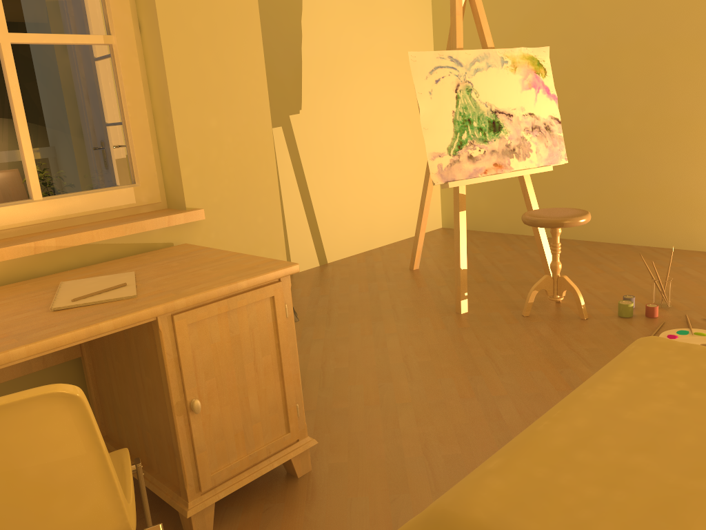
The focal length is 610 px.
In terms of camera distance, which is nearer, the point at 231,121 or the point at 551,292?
the point at 231,121

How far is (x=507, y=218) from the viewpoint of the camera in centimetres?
536

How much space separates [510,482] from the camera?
1.21m

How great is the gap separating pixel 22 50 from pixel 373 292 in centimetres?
247

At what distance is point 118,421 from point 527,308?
217cm

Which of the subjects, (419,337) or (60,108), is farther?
(419,337)

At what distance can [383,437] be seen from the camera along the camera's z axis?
7.31 ft

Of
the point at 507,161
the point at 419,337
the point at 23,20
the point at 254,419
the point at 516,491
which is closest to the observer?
the point at 516,491

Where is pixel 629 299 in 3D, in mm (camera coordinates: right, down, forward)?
(1494, 188, 3300)

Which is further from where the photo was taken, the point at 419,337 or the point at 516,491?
the point at 419,337

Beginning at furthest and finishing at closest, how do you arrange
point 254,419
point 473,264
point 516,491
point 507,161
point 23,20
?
point 473,264 → point 507,161 → point 23,20 → point 254,419 → point 516,491

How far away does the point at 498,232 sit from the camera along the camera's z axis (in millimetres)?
5450

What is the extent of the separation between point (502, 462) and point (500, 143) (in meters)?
2.58

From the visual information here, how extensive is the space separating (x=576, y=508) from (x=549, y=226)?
2.16 meters

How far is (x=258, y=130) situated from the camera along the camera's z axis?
8.43ft

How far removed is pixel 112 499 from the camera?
110 cm

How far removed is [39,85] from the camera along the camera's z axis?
2.10 metres

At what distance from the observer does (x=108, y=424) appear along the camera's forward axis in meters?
2.11

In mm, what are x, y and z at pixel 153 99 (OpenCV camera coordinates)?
(-770, -637, 2359)

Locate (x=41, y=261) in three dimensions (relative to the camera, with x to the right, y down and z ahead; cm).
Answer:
(-103, -1, 202)

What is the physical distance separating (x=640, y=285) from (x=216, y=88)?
273cm

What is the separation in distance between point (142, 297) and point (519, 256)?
3.46 meters

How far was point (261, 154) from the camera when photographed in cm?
260
